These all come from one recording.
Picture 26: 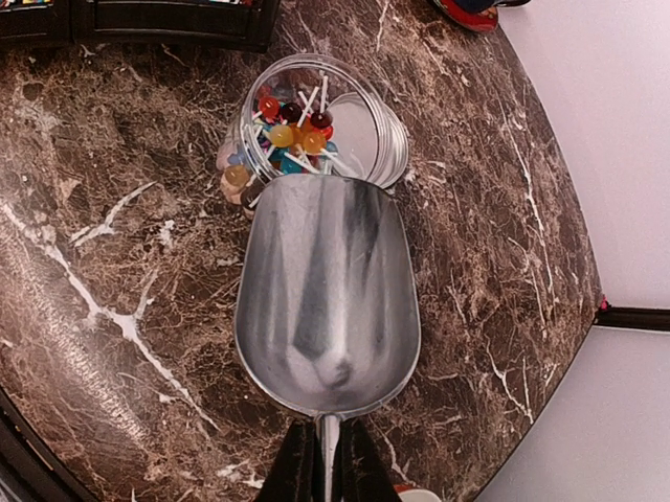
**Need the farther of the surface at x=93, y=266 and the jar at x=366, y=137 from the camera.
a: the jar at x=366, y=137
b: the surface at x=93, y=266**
a

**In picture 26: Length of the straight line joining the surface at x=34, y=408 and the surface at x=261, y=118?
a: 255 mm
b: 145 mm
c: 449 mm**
a

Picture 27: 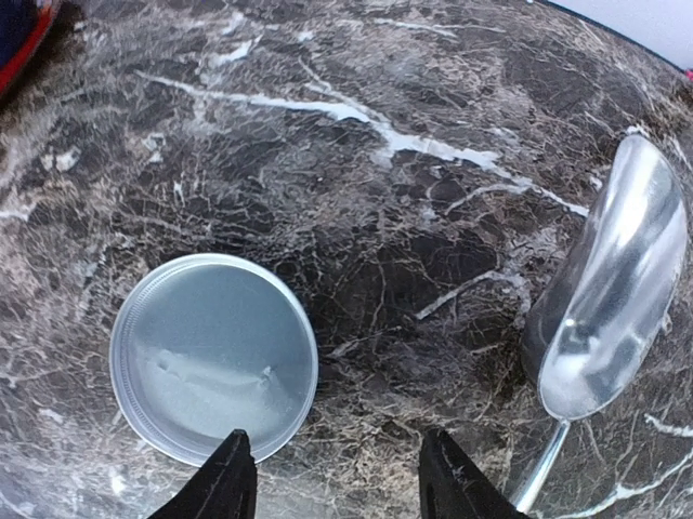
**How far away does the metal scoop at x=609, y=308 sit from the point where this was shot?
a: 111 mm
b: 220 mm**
a

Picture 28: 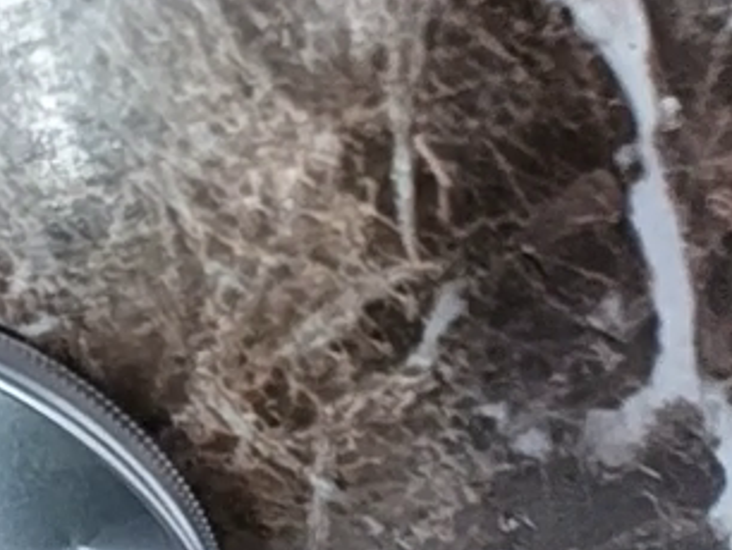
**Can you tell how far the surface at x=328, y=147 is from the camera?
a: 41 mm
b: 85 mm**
b

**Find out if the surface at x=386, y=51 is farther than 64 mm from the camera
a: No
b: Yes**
b

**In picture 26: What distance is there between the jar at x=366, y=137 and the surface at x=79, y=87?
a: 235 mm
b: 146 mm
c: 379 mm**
a

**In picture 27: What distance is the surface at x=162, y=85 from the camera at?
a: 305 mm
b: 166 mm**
b

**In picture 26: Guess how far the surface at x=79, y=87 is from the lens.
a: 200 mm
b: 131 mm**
a

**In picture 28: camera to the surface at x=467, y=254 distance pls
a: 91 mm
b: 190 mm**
a

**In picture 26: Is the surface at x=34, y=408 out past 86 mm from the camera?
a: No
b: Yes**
b

